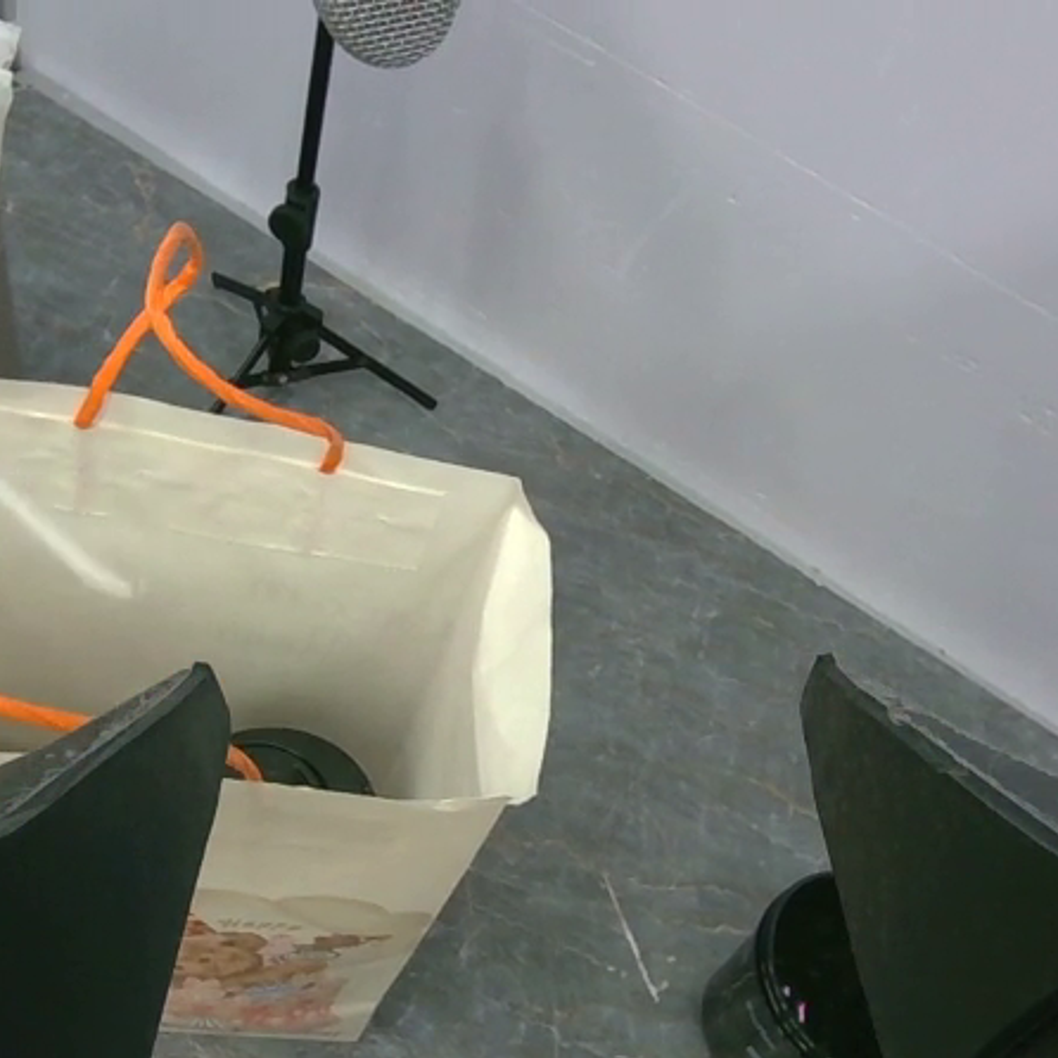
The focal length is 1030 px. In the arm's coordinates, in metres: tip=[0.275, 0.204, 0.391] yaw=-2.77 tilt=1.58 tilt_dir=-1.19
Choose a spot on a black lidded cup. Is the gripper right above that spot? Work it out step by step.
Black lidded cup: pixel (292, 757)
Where the gripper would land: below the image
Gap right in the image ≈ -0.024 m
Gap up in the image ≈ 0.123 m
Image right, in the arm's axes = (cos(yaw), sin(yaw)) = (cos(-2.77), sin(-2.77)) = (-0.932, -0.363)
Image up, in the arm's axes = (-sin(yaw), cos(yaw)) = (0.363, -0.932)
Move = gap right · image right + gap up · image up = -0.024 · (-0.932, -0.363) + 0.123 · (0.363, -0.932) = (0.067, -0.106) m
New position = tip + move = (0.275, 0.204) + (0.067, -0.106) = (0.342, 0.098) m
Length of the move = √(0.067² + (-0.106)²) = 0.125 m
Lined up (within 0.02 m)? 0.125 ≥ 0.02, so no
